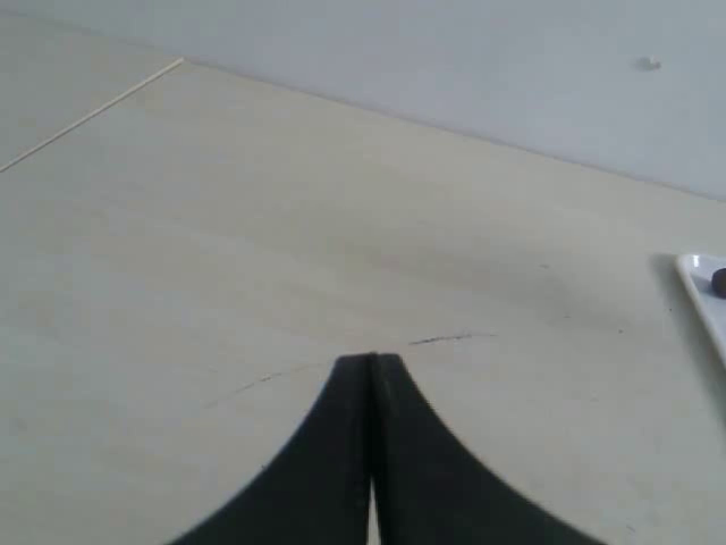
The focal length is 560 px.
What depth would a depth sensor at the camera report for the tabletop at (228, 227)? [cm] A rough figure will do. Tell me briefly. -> 43 cm from the camera.
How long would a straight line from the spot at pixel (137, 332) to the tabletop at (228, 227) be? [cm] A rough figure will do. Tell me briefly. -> Around 12 cm.
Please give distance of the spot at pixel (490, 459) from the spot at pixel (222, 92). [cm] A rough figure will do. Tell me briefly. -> About 48 cm.
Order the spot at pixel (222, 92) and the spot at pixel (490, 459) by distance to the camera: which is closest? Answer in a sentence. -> The spot at pixel (490, 459) is closer to the camera.
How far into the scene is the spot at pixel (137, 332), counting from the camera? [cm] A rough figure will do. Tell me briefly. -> 33 cm, roughly.
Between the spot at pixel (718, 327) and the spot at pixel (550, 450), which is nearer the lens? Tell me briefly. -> The spot at pixel (550, 450), by the look of it.
